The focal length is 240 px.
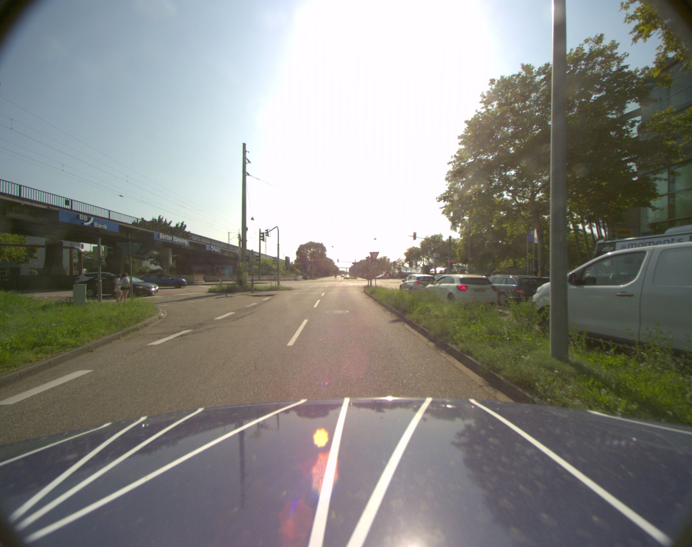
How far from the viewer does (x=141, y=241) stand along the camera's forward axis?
2805cm

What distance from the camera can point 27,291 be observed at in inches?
814

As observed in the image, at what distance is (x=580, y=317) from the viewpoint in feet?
14.8

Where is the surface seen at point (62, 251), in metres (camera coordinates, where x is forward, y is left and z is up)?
(26.12, 30.62, 2.60)

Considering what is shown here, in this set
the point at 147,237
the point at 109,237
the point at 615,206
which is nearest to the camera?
the point at 615,206

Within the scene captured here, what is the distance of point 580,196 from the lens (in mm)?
18361

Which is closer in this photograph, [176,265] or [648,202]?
[648,202]

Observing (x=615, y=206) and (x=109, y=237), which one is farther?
(x=109, y=237)

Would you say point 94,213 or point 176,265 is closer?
point 94,213

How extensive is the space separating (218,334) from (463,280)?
8997 millimetres

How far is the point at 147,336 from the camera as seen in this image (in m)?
6.91

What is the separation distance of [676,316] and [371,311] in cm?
817

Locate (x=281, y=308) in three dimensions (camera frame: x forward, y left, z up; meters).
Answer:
(11.74, 3.16, -1.55)

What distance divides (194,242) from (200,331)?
3523 cm

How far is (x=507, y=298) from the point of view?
10.8 metres

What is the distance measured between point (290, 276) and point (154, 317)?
51.2 meters

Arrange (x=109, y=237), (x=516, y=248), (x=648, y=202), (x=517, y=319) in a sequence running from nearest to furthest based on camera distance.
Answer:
1. (x=517, y=319)
2. (x=648, y=202)
3. (x=109, y=237)
4. (x=516, y=248)

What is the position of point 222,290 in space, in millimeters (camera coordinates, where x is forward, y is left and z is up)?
(19959, 10243, -1193)

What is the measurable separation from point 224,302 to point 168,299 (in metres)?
5.07

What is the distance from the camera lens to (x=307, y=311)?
10.8 meters

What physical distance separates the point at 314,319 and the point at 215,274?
160 ft

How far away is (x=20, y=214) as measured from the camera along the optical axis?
17.2 metres

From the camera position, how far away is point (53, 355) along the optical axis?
4.70m
